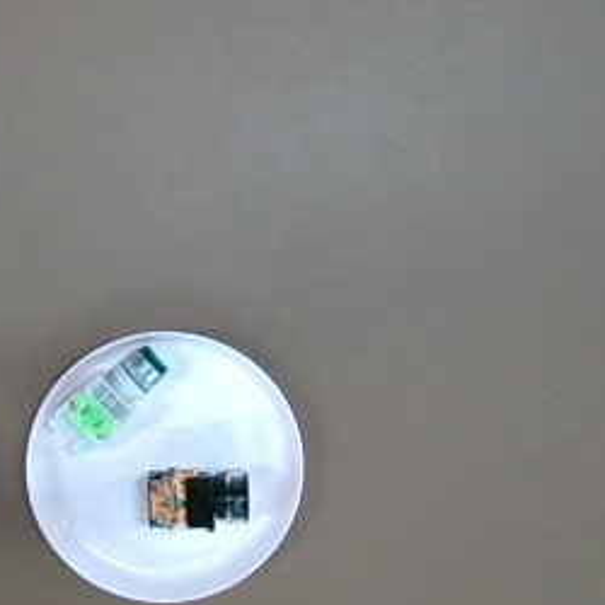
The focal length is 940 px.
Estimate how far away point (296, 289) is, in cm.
63.0
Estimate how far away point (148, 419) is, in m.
0.633
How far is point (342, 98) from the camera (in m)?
0.618
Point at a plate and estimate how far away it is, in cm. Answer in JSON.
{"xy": [219, 415], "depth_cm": 63.3}
